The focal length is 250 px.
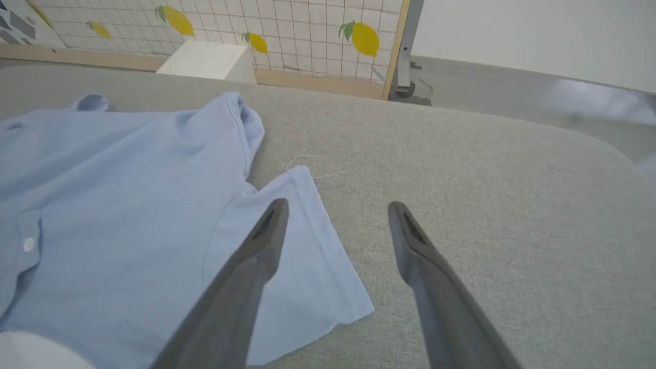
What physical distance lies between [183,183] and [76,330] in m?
0.131

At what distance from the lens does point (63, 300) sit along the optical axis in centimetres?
18.3

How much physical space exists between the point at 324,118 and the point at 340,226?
0.148 m

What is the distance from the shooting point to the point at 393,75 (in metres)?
0.858

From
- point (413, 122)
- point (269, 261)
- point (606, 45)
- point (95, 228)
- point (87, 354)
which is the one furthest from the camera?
point (606, 45)

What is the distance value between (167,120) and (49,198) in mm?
118

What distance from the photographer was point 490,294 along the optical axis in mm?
192

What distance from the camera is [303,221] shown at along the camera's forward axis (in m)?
0.215

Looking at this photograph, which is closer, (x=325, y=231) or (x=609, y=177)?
(x=325, y=231)

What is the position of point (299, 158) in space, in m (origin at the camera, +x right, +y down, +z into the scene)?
(-0.029, -0.025, 0.264)

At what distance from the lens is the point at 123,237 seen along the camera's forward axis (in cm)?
20.3

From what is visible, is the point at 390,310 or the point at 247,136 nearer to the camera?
the point at 390,310

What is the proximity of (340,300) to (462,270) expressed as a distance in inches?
4.07

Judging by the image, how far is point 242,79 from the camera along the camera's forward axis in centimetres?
81.1

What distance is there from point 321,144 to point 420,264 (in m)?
0.215

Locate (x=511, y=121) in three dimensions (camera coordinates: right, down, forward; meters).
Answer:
(0.245, -0.081, 0.332)

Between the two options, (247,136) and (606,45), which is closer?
(247,136)

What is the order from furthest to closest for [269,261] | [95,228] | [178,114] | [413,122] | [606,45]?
[606,45] → [413,122] → [178,114] → [95,228] → [269,261]

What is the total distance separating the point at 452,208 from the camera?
0.235 m

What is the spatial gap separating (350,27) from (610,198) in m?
0.670

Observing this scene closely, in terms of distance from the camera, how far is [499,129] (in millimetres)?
312

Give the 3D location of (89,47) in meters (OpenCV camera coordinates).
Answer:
(-0.917, -0.518, 0.927)

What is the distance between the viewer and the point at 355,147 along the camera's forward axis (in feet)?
0.910
